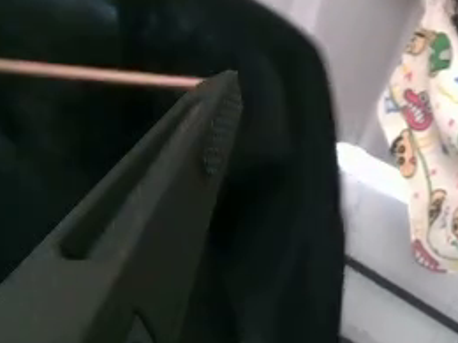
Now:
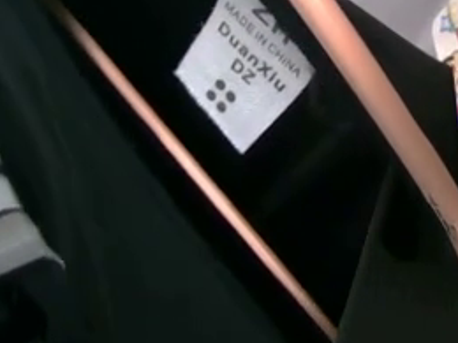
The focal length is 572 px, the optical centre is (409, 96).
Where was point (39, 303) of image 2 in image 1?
out of view
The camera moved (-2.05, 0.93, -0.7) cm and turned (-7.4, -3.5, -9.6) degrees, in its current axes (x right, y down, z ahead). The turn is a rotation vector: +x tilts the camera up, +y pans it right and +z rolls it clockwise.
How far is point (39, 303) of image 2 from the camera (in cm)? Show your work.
Match in image 1: out of view, so can't triangulate
Depth: about 76.1 cm
